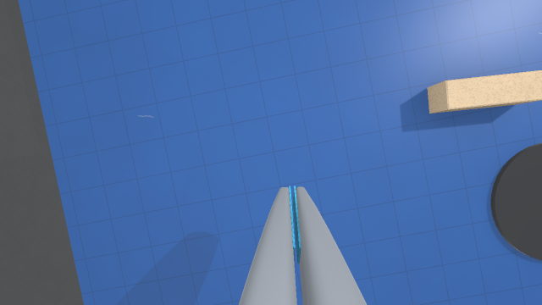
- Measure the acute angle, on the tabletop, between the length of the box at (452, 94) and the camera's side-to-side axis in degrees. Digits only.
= 6
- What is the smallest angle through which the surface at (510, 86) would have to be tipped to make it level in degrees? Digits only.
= 0
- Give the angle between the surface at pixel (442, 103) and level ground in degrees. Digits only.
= 90
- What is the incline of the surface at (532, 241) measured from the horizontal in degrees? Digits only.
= 0
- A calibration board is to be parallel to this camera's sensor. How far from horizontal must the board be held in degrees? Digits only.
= 3
